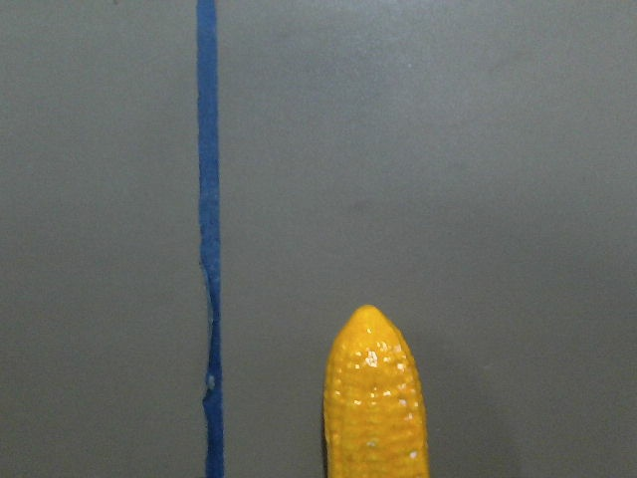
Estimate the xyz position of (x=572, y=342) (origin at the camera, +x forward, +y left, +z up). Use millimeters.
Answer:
(203, -112, -46)

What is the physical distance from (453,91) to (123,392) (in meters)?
0.21

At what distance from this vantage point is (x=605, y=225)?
0.671 ft

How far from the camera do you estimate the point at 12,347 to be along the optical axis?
219 millimetres

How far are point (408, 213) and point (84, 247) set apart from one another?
154 mm

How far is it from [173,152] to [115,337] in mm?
91

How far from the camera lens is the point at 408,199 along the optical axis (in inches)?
8.28

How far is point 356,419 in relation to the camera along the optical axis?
0.17 metres

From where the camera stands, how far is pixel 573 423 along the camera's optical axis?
0.20m

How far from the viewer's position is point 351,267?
21.0cm

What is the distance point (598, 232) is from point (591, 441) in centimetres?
9.2

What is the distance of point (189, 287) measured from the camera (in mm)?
215

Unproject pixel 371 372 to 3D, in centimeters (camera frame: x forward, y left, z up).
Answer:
(17.5, -2.0, -5.1)

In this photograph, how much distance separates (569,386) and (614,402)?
2.0 centimetres

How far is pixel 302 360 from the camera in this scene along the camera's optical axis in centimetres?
20.9

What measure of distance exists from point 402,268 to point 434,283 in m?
0.02

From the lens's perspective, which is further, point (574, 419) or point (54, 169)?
point (54, 169)

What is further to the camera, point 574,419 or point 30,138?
point 30,138

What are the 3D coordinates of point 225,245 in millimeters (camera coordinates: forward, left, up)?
(215, 44, -4)

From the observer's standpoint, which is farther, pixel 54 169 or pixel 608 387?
pixel 54 169

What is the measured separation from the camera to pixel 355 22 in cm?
21.6
